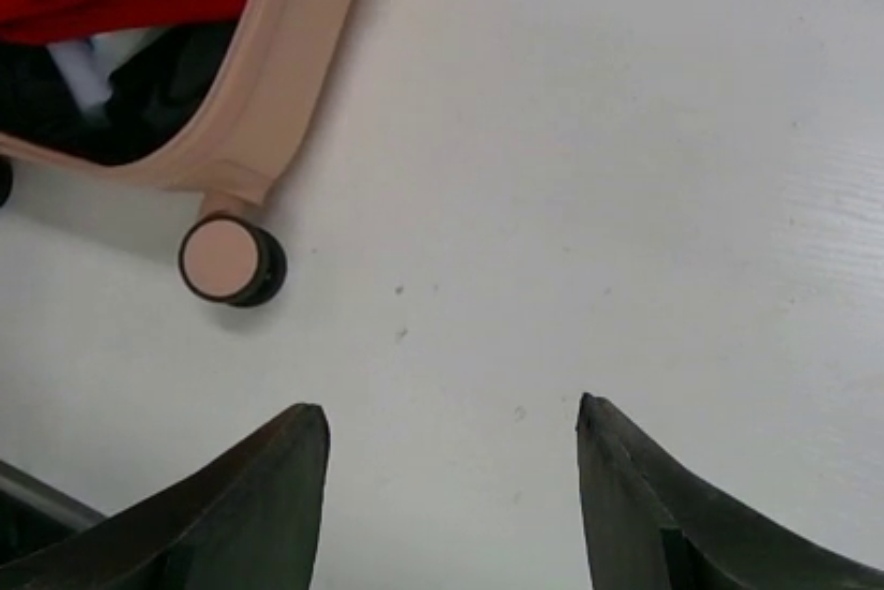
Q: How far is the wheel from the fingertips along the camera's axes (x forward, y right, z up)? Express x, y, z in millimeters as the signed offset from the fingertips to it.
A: 356, -143, 47
